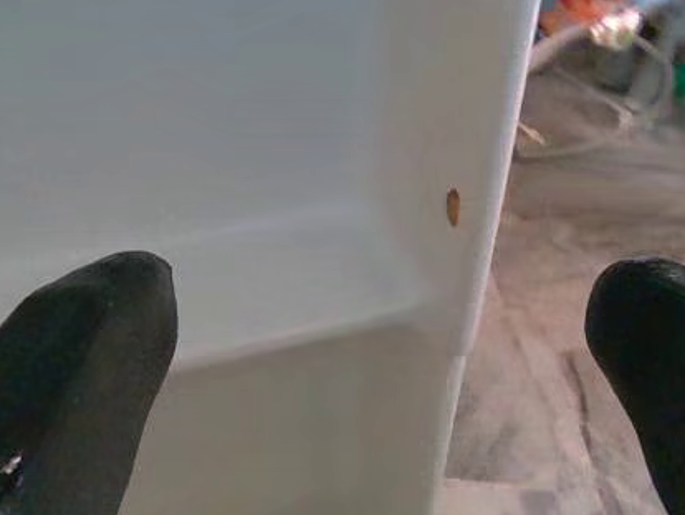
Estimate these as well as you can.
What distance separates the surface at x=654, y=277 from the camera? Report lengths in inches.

The depth is 4 inches.

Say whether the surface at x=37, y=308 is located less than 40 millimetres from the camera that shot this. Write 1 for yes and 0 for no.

0

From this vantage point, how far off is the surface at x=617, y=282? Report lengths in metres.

About 0.10 metres from the camera.

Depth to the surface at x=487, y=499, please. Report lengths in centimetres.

It's about 90 centimetres away.

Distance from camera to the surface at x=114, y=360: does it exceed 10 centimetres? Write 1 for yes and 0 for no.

0

